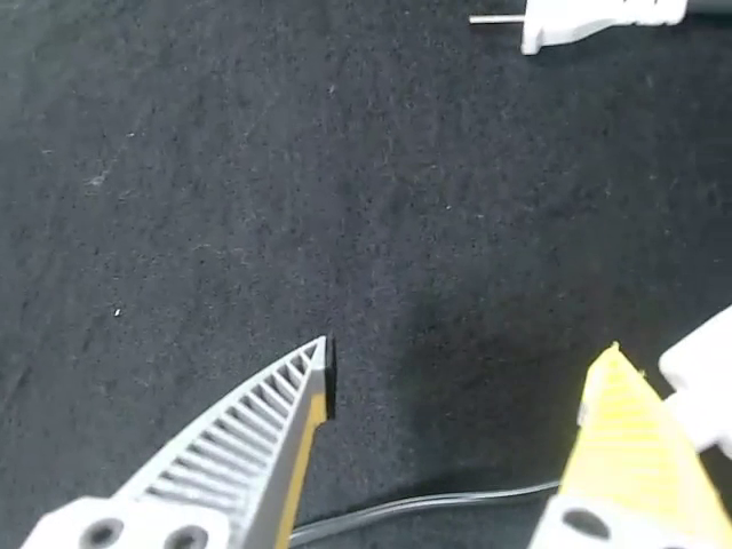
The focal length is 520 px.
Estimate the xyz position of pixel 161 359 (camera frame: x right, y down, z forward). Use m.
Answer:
(-0.064, 0.030, 0.174)

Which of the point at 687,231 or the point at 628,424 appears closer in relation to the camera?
the point at 628,424

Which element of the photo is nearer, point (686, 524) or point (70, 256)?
point (686, 524)

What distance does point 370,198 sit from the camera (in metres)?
0.159

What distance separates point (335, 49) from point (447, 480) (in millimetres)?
135

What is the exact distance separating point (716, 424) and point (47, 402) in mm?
203

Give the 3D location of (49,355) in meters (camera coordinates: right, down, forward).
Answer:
(-0.110, 0.031, 0.189)

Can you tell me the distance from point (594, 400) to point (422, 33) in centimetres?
11.7

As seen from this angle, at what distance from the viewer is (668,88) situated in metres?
0.137

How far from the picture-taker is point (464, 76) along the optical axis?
0.155 m

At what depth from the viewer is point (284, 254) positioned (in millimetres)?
165

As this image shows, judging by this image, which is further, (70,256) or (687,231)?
(70,256)

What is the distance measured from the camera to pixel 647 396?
0.334ft

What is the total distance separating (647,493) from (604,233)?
2.96 inches

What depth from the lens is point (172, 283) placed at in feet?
0.580

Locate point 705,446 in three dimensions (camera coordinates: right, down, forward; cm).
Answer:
(8.0, 4.1, 11.9)

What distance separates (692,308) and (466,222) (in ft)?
0.196

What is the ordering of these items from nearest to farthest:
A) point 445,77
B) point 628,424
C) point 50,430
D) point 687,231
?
point 628,424
point 687,231
point 445,77
point 50,430

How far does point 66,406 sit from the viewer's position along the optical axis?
7.22 inches

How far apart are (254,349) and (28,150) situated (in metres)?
0.128

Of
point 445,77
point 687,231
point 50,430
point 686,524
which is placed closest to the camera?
point 686,524

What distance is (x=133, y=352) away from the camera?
0.178m

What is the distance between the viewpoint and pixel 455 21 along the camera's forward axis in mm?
158
